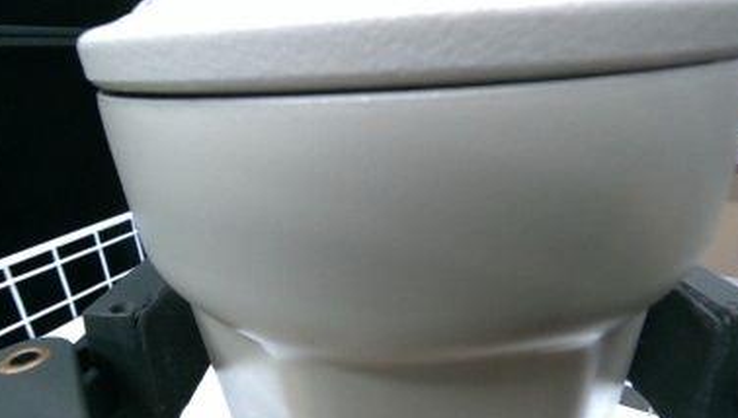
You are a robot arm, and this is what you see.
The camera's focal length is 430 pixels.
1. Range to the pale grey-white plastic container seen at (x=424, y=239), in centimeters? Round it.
Roughly 4 cm from the viewpoint.
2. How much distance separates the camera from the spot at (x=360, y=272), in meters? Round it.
Estimated at 0.05 m.
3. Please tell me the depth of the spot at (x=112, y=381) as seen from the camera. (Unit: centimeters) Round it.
Maybe 7 cm.
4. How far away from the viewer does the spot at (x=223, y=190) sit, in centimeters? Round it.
That's 5 cm.
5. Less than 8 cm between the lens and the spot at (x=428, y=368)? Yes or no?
Yes
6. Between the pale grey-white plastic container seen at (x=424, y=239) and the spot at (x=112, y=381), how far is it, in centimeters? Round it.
About 6 cm apart.
